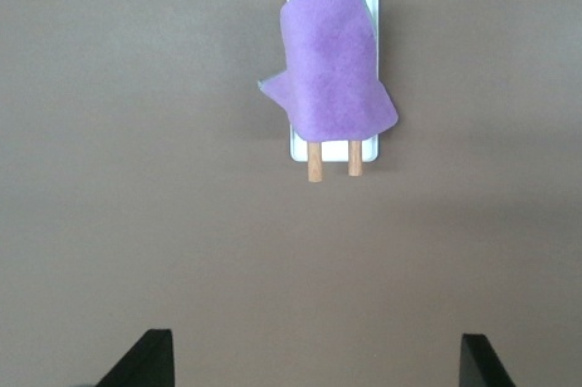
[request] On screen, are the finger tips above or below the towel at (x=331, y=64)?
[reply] below
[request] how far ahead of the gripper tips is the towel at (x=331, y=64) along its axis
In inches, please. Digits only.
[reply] 11.7
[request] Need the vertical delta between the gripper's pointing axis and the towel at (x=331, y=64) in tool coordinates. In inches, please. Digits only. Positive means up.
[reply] +5.5
